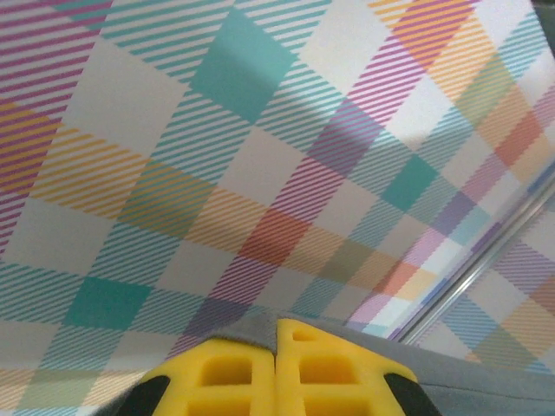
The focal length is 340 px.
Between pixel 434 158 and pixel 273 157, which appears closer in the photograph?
pixel 273 157

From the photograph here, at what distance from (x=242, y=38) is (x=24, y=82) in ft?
0.66

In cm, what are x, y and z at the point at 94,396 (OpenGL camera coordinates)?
(-28.7, -30.3, -54.4)

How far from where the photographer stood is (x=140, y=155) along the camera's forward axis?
1.196 feet

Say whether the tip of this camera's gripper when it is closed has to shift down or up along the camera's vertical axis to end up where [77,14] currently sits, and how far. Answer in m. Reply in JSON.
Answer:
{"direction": "up", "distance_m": 0.197}

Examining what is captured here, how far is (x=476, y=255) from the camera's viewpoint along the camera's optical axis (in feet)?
2.62

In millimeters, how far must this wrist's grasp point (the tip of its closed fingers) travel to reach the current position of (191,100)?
312

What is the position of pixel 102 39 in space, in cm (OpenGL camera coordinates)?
(-14.9, 14.9, -29.5)

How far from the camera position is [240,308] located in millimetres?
570

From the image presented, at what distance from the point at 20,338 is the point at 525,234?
96.0 cm

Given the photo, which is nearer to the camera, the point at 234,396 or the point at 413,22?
the point at 234,396

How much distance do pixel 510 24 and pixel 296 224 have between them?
0.40 m

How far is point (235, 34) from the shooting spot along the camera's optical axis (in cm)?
33.5

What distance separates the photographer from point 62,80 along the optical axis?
0.984 ft

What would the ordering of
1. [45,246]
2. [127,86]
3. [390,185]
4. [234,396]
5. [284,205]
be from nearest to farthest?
[234,396]
[127,86]
[45,246]
[284,205]
[390,185]

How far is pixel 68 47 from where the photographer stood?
0.29m

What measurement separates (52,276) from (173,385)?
0.42 m

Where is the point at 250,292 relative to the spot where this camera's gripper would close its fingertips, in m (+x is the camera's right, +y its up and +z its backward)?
(-0.037, -0.101, -0.465)

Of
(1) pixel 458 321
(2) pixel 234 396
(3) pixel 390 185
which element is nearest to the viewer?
(2) pixel 234 396

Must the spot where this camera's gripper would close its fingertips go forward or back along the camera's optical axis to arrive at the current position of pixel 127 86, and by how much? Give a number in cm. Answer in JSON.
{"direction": "forward", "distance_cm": 23.0}

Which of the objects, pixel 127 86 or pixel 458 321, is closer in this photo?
pixel 127 86

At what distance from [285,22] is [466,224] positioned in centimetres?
58.1

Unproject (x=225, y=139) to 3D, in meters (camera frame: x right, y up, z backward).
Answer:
(-0.055, 0.080, -0.393)

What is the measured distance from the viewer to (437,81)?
0.47 m

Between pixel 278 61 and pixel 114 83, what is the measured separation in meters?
0.17

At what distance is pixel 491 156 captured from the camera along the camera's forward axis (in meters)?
0.61

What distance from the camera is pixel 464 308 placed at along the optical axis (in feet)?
2.66
